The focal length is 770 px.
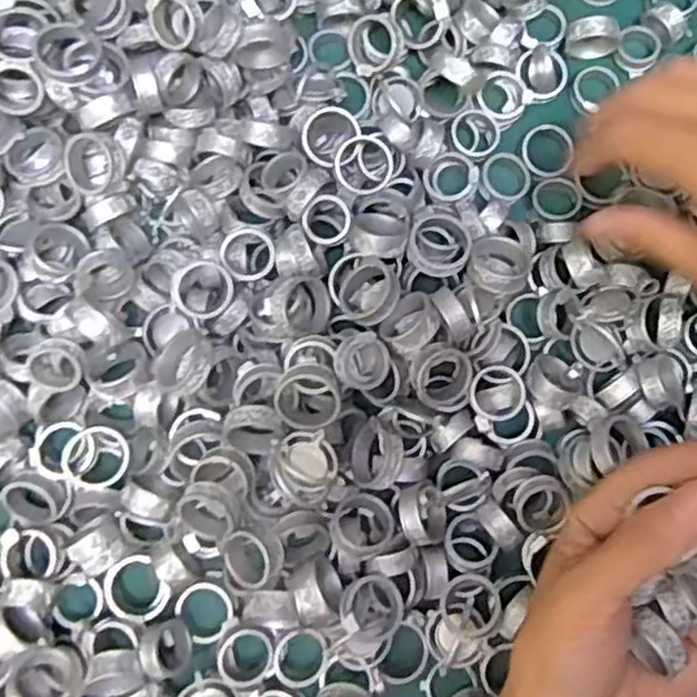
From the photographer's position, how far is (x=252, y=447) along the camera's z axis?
339 mm

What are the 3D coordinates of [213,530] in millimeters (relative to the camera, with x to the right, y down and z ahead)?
(-56, 75, 341)

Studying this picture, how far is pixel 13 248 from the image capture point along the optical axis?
34.9 cm

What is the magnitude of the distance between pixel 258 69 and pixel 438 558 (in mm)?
236

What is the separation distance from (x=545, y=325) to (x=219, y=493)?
6.18 inches

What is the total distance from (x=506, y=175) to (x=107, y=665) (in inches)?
10.81

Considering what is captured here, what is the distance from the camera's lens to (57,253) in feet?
1.191

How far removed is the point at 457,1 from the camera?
1.160 feet

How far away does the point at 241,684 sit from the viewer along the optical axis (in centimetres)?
34.2

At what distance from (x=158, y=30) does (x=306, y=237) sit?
11.5cm

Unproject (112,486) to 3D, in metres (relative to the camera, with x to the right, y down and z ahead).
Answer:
(-0.101, 0.058, 0.353)

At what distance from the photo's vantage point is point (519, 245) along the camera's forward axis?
0.332 m

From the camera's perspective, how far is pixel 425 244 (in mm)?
343

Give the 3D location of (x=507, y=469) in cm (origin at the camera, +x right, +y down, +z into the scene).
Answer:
(7.1, 5.2, 33.9)

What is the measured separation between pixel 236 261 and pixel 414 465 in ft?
0.398

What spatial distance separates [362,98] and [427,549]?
0.213 meters

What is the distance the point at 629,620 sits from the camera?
0.259m

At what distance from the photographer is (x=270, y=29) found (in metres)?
0.339
